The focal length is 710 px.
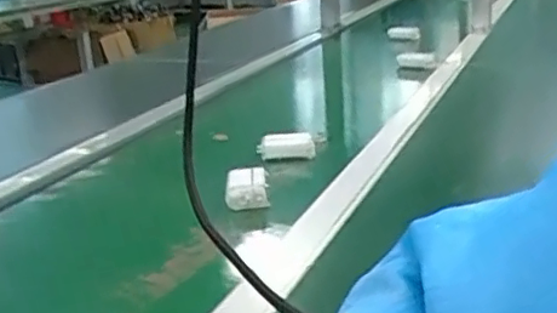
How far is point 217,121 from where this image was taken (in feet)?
3.889

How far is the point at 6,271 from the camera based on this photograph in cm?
64.6

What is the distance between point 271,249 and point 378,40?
65.78 inches

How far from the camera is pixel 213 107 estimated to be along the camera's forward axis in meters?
1.144

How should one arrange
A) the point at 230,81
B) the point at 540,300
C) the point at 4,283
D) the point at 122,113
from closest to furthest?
the point at 540,300 < the point at 4,283 < the point at 230,81 < the point at 122,113

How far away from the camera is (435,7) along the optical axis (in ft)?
8.695

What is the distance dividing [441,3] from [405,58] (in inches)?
62.90

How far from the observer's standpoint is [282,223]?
2.228 ft

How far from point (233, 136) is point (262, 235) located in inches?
23.04

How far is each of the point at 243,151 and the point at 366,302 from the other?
0.960m

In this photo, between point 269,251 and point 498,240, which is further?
point 269,251

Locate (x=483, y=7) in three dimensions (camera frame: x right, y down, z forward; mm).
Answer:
(460, -332, 1582)

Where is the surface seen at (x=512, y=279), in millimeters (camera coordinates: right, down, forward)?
(84, 44, 253)

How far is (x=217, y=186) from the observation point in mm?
1299

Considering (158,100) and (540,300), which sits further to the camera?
(158,100)

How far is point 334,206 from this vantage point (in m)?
0.694

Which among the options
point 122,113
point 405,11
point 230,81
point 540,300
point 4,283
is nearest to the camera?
point 540,300

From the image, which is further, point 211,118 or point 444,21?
point 444,21

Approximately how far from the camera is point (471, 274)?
265 mm

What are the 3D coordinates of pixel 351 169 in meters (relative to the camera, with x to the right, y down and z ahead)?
(0.076, 0.013, 0.736)

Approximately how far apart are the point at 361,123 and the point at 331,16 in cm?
47.1

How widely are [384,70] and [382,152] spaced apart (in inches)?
60.35

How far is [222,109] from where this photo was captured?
1.178m
